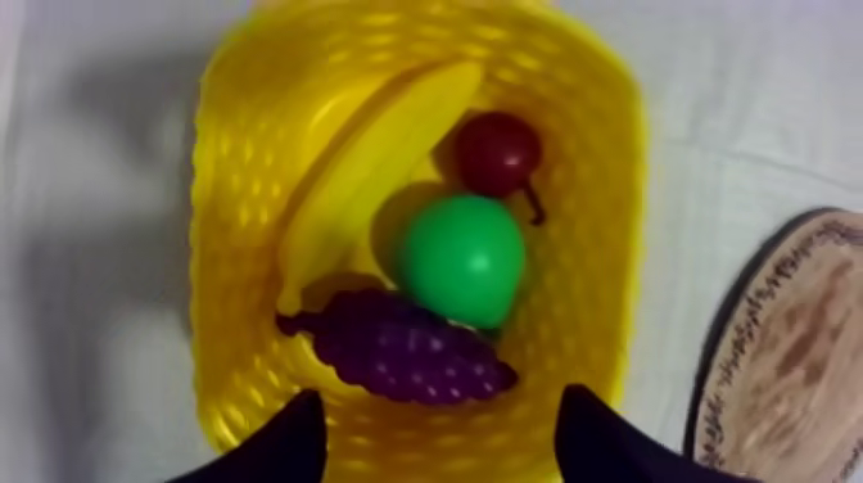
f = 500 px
(1) Give me a length estimate for the curved yellow banana. Give it in centimeters.
Solution: about 14.4 cm
(2) How wide should I open the fingers to get around the curved yellow banana? Give it in centimeters.
Solution: about 3.8 cm
(3) Estimate the green fruit's real width, not how big it looks in the image. Give it in centimeters.
Solution: about 6.2 cm
(4) Please tell me the depth of the green fruit as seen from the camera. Give it in centimeters.
Solution: about 24.1 cm
(5) Okay, the yellow basket versus the curved yellow banana: which one's closer to the camera?
Solution: the yellow basket
